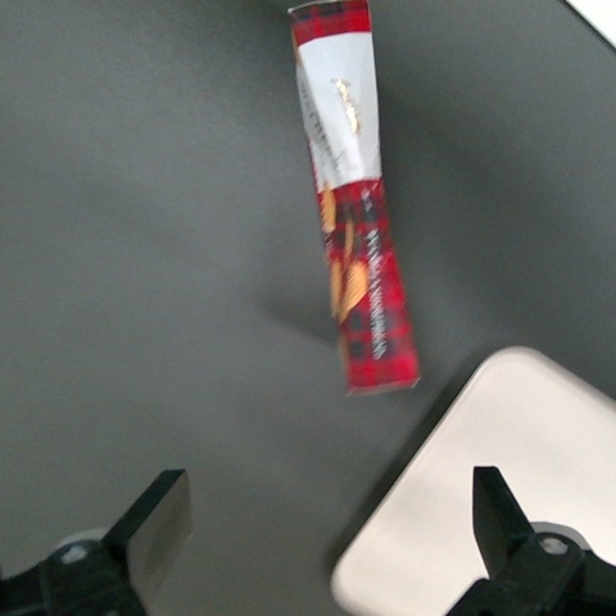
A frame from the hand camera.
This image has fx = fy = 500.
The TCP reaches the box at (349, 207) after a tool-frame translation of 5 mm to the right, 92 mm up and 135 mm forward.
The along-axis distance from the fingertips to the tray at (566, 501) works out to 241 mm.
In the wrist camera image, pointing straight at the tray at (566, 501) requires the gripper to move down.
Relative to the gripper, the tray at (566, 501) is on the right.
